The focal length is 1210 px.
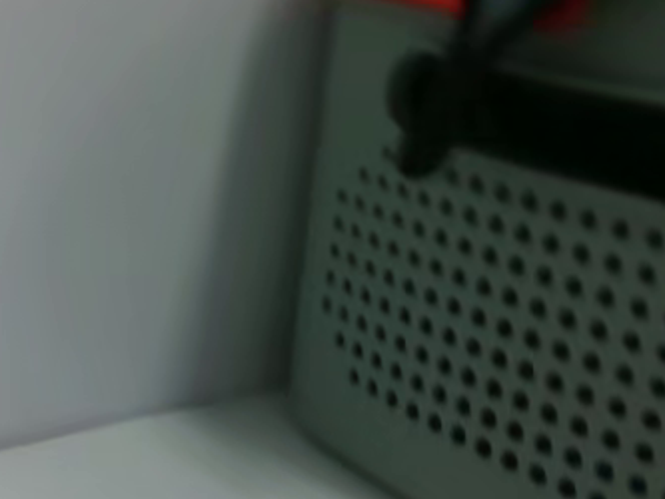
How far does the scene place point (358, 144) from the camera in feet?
1.253

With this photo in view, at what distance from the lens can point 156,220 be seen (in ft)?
1.309

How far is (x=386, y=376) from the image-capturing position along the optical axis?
381mm

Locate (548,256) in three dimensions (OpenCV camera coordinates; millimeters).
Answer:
(58, 2, 331)

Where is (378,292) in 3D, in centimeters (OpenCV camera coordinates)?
(1.4, 1.3, 38.0)

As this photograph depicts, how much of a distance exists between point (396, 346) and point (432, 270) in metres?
0.030

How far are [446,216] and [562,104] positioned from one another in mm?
54

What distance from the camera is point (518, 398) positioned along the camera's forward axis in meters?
0.350

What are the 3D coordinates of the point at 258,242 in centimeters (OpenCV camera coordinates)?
(-2.6, -0.3, 43.4)

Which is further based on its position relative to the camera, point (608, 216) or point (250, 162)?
point (250, 162)

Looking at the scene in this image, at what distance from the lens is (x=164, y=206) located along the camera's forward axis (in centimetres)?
39.9

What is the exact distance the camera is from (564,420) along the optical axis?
33.7 cm

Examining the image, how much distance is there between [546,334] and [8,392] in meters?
0.169

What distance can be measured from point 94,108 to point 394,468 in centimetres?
14.6

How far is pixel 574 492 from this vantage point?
346 mm

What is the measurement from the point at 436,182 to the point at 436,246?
1.9 cm

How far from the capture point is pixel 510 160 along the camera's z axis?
0.333 metres

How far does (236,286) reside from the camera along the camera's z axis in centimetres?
43.4

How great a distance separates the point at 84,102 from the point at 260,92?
0.225 feet
